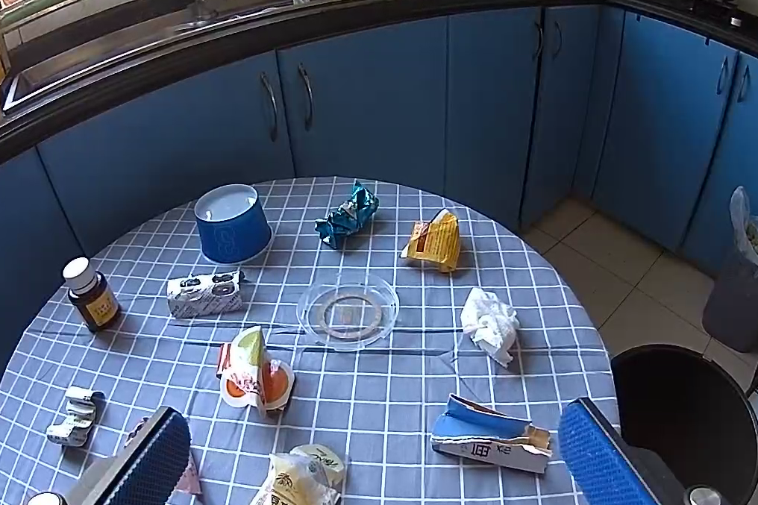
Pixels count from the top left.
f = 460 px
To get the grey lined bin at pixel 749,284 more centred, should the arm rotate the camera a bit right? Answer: yes
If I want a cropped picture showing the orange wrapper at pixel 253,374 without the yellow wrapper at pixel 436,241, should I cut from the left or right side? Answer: right
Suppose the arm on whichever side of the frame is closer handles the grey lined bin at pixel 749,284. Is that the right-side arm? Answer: yes
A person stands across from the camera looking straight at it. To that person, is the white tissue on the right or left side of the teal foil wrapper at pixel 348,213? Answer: left
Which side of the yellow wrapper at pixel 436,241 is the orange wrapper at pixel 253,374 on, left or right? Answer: left
